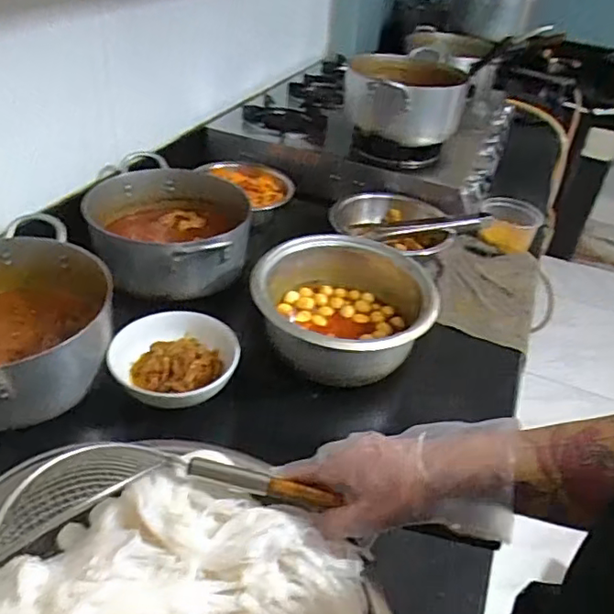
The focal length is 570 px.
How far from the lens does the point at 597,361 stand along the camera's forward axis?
2.15 meters

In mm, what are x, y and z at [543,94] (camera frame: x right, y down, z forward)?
(970, -869, 2336)

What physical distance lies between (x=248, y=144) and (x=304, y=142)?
0.13m

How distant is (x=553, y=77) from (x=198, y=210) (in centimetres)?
178.1

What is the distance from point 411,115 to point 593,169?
64.75 inches

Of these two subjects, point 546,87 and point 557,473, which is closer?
point 557,473

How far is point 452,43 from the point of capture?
1.96 metres

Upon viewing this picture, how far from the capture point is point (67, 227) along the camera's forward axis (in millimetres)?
851

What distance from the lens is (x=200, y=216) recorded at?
1077 millimetres

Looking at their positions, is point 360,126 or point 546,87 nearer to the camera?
point 360,126

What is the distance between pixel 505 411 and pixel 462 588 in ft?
1.16

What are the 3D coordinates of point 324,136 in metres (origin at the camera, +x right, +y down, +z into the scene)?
(0.041, -0.395, 1.318)

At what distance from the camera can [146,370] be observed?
0.79 metres

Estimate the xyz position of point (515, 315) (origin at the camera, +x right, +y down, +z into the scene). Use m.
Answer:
(0.384, 0.016, 1.050)

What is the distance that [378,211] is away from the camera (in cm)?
121.4

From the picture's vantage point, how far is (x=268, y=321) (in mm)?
773

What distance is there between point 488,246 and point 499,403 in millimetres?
424

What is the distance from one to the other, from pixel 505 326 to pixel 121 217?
2.372ft

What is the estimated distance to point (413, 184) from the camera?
3.941 ft

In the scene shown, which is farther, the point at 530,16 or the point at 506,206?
the point at 530,16

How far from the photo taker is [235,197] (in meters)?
1.12

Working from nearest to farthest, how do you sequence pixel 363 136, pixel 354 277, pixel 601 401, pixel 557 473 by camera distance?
pixel 557 473, pixel 354 277, pixel 363 136, pixel 601 401

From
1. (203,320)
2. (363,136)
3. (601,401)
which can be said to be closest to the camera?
(203,320)
